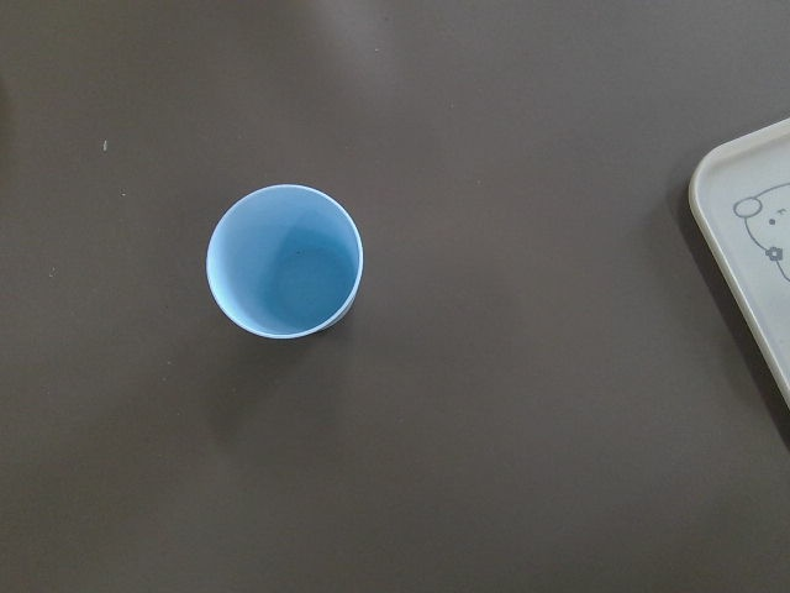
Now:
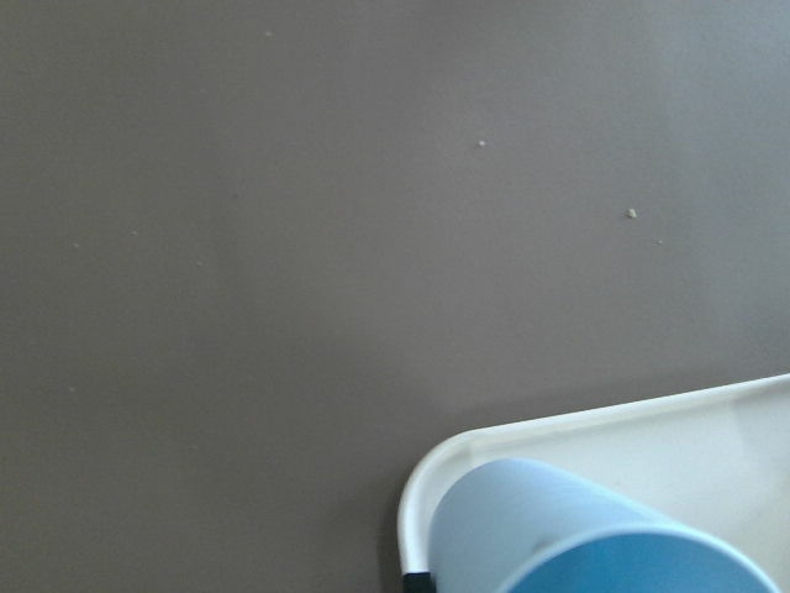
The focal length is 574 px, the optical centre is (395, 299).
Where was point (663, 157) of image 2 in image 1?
out of view
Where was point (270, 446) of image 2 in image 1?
[574, 186]
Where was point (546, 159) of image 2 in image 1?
out of view
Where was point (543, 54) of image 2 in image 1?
out of view
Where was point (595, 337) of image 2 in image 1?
[762, 76]
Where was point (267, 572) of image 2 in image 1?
[594, 255]
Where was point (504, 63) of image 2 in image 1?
out of view
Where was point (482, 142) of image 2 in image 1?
out of view
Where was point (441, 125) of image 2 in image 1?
out of view
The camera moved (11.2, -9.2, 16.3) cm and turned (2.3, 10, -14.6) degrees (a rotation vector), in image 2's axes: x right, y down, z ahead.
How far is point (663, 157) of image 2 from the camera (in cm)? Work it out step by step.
Match in image 1: out of view, so can't triangulate
Depth ≈ 28.5 cm
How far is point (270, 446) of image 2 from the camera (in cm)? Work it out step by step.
Match in image 1: (574, 186)
Lens distortion: small
Corrected for the turn = (574, 186) rotated by (-2.3, -10, 14.6) degrees = (488, 248)
Disparity in x = 488 - 270 = 218 px
Pixels from centre = 488 - 395 = 93 px
Depth = (focal length × move right - pixels from centre × move ahead) / disparity = (574 × 11.2 - 93 × 16.3) / 218 = (6428.8 - 1515.9) / 218 = 4912.9 / 218 = 22.5 cm
